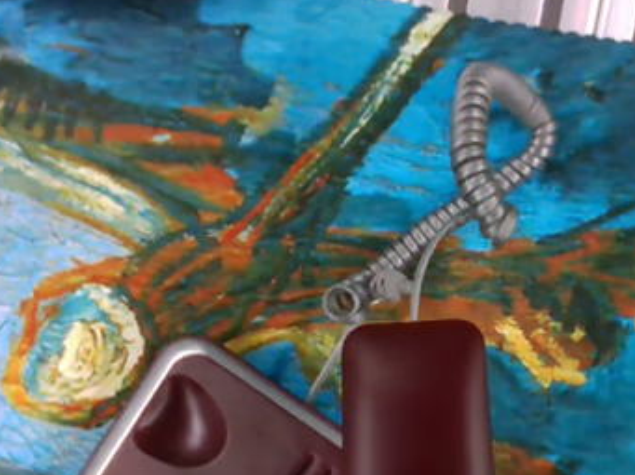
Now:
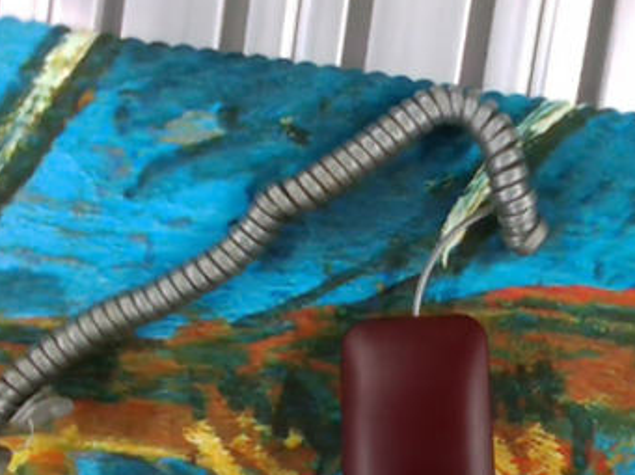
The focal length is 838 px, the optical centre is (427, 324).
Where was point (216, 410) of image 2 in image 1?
[520, 308]
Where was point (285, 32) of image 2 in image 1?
[590, 13]
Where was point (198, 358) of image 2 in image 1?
[508, 267]
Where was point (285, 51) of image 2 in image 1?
[590, 28]
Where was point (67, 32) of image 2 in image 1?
[429, 12]
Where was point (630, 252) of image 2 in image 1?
out of view
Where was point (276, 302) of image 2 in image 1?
[571, 226]
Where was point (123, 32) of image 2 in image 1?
[470, 12]
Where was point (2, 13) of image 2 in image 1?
out of view
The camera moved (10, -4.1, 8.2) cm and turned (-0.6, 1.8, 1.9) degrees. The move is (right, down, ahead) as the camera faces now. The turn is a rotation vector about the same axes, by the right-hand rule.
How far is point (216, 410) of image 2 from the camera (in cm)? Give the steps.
Same point in image 1: (520, 308)
Lens distortion: small
Corrected for the turn = (520, 308) rotated by (0.6, -1.8, -1.9) degrees = (493, 297)
Parallax in x = 493 - 216 = 277 px
Pixels from centre = 493 - 427 = 66 px
Depth = (focal length × move right - pixels from centre × move ahead) / parallax = (838 × 10 - 66 × 8.2) / 277 = (8380 - 541.2) / 277 = 7838.8 / 277 = 28.3 cm
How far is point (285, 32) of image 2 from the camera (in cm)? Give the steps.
Same point in image 1: (590, 13)
Lens distortion: small
Corrected for the turn = (590, 13) rotated by (0.6, -1.8, -1.9) degrees = (553, 0)
Parallax in x = 553 - 285 = 268 px
Pixels from centre = 553 - 427 = 126 px
Depth = (focal length × move right - pixels from centre × move ahead) / parallax = (838 × 10 - 126 × 8.2) / 268 = (8380 - 1033.2) / 268 = 7346.8 / 268 = 27.4 cm
